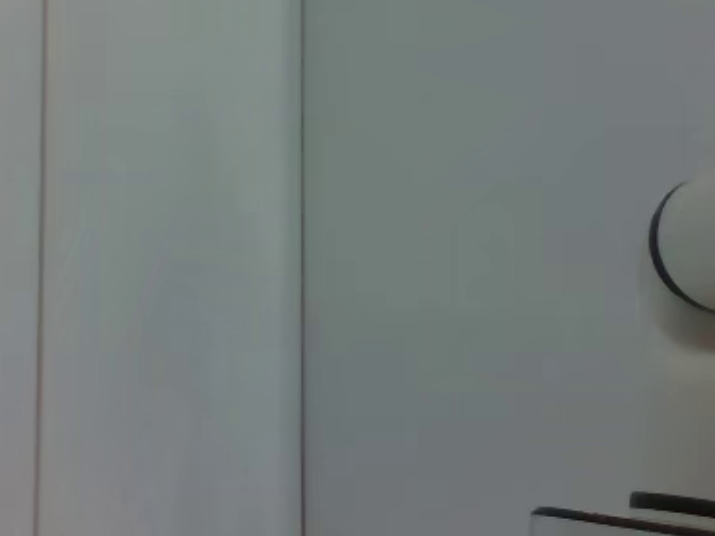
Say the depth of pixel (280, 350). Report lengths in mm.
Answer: approx. 1024 mm
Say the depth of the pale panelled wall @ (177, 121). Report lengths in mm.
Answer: approx. 848 mm
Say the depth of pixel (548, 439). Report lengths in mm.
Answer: approx. 992 mm
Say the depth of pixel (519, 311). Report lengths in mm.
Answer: approx. 996 mm
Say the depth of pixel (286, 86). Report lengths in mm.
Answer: approx. 1032 mm
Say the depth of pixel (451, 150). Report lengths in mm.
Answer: approx. 1011 mm
